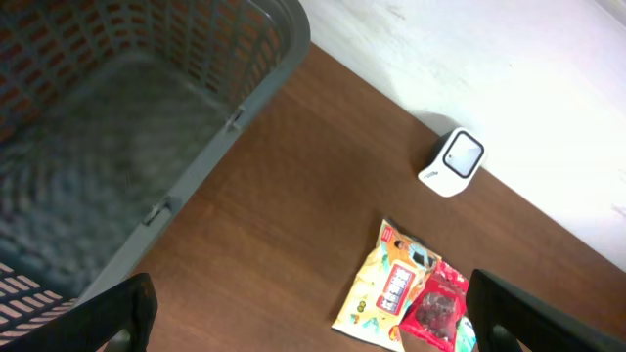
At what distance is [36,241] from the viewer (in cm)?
41.2

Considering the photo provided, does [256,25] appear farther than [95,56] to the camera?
No

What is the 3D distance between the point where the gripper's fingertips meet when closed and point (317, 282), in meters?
0.482

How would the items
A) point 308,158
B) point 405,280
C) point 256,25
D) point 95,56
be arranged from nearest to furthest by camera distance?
point 256,25
point 95,56
point 405,280
point 308,158

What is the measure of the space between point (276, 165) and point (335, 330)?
12.04 inches

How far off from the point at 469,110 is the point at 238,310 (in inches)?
23.04

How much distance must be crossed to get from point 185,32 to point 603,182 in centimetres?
82.6

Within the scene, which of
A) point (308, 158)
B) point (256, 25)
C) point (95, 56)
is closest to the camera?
point (256, 25)

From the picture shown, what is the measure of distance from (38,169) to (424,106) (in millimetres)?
701

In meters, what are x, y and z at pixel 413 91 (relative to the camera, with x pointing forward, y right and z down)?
(0.688, 0.216, -0.186)

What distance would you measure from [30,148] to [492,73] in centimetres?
74.2

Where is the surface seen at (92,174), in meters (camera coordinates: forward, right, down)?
(0.456, -0.320, -0.004)

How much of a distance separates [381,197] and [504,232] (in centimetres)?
33.1

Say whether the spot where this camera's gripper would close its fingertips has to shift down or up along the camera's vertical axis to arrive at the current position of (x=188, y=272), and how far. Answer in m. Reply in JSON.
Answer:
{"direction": "down", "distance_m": 0.113}

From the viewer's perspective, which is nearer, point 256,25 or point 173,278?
point 256,25

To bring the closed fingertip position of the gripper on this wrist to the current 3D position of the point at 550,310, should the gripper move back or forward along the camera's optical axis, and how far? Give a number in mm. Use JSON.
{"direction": "back", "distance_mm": 28}

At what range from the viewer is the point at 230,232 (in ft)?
1.731

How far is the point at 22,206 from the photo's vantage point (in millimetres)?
418

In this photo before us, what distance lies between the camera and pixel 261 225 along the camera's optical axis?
0.549 metres

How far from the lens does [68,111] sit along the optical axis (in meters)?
0.466

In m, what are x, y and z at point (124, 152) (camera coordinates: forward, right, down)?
(0.479, -0.287, -0.038)

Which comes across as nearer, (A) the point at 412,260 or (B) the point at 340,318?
(B) the point at 340,318

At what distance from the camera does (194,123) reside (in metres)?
0.528

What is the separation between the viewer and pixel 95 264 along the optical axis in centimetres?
42.6

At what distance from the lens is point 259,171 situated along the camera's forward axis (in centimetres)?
57.5

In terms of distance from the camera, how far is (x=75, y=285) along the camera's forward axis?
412mm

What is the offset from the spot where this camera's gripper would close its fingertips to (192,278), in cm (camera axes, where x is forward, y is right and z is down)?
(39.3, -18.7, 12.2)
